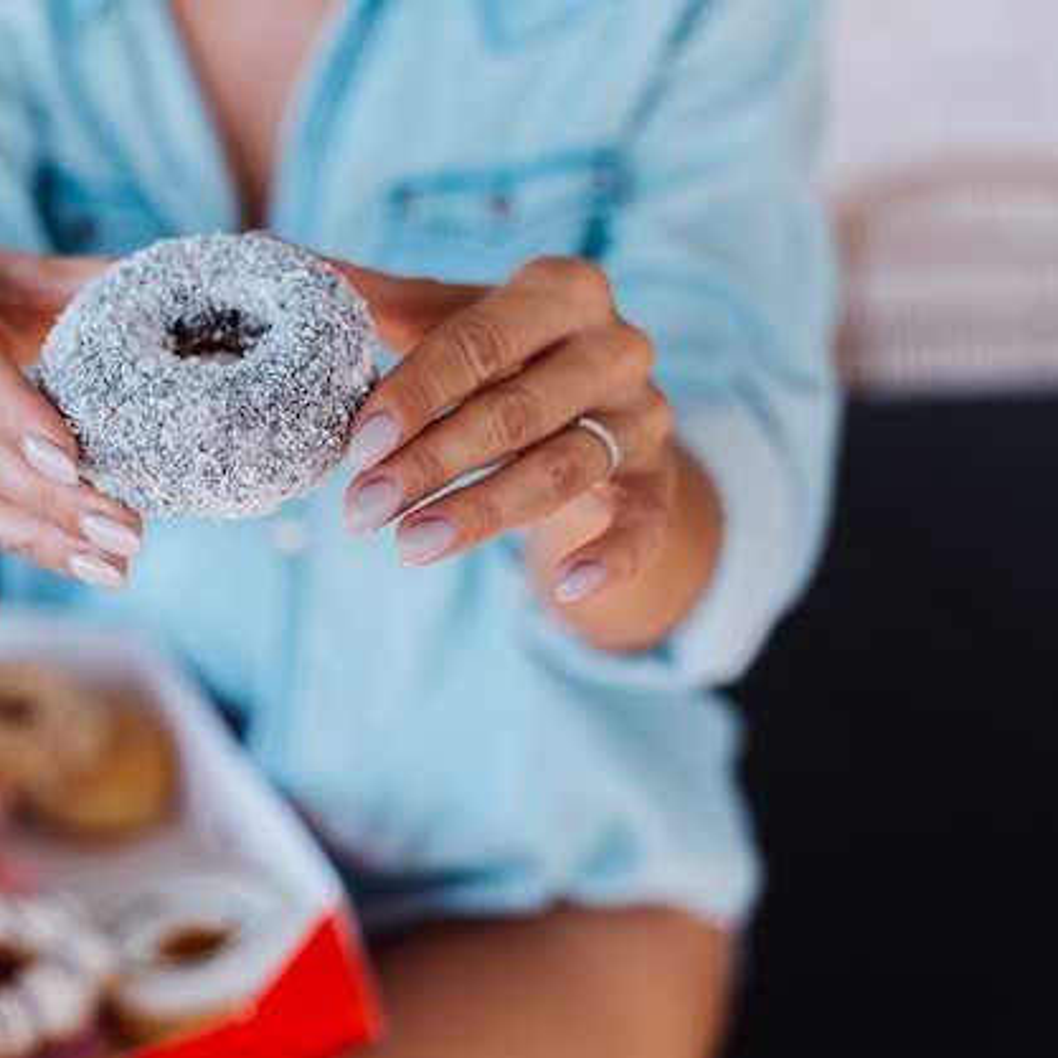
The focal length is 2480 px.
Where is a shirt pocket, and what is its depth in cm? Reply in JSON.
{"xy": [498, 216], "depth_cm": 89.4}
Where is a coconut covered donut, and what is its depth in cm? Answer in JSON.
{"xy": [211, 374], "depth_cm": 67.8}
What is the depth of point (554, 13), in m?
0.924
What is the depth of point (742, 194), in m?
0.984
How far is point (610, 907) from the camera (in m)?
1.102
